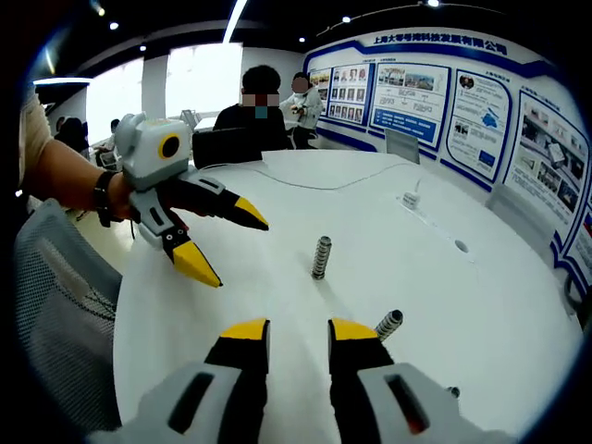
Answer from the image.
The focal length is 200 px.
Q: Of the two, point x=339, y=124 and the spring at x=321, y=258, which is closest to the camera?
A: I'd say the spring at x=321, y=258.
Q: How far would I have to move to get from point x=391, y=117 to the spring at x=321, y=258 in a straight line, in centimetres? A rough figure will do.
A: I get 264 cm.
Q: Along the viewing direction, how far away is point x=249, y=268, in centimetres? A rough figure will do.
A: The camera is 23 cm from point x=249, y=268.
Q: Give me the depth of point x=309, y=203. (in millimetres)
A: Around 384 mm.
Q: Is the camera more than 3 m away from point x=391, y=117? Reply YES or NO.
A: NO
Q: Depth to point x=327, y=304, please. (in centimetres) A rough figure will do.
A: It's 20 cm away.
